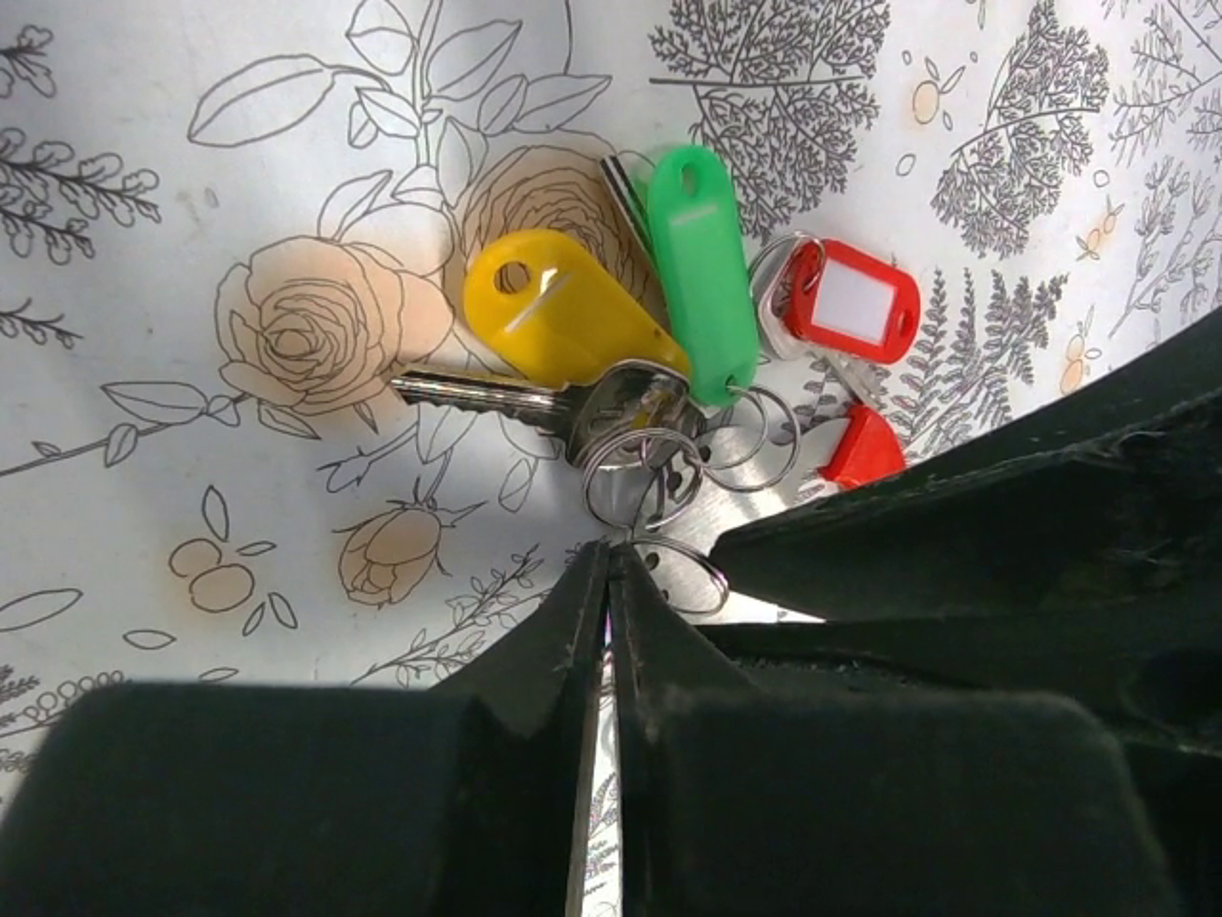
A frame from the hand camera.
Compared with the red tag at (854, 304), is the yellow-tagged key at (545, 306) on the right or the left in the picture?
left

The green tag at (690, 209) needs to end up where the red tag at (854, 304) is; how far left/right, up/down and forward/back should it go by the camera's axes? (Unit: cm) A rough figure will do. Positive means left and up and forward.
-4, -1, +4

